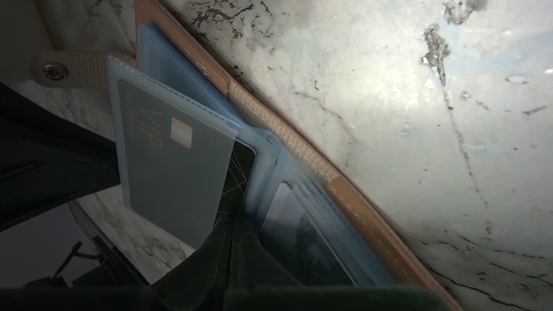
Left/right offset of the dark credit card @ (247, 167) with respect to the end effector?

right 0.4 cm

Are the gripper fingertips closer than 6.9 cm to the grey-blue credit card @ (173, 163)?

yep

